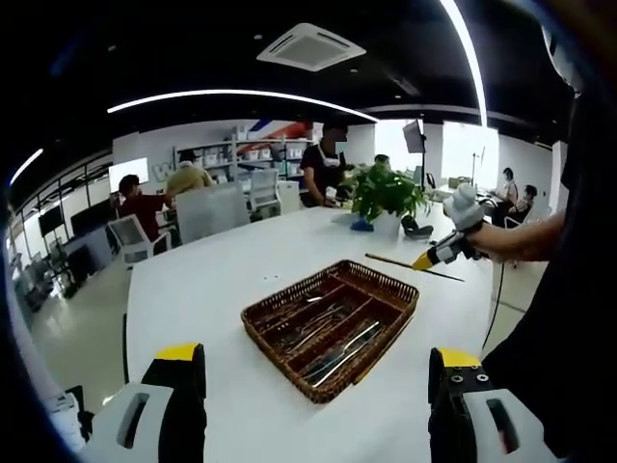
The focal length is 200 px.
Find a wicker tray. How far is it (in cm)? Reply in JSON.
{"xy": [371, 298], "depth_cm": 45.3}
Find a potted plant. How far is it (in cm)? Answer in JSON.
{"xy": [384, 195], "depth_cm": 80.0}
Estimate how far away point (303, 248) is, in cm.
75.8
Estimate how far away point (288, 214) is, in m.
1.18
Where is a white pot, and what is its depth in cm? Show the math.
Location: (387, 226)
Edge pixels: (372, 221), (399, 226)
Apparent span = √((399 − 372)² + (226 − 221)²) = 27 px
True span ≈ 12.7 cm
Distance from the camera = focal length × true span ÷ apparent span = 200 × 12.7 ÷ 27 = 94.1 cm
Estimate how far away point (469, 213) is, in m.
0.28
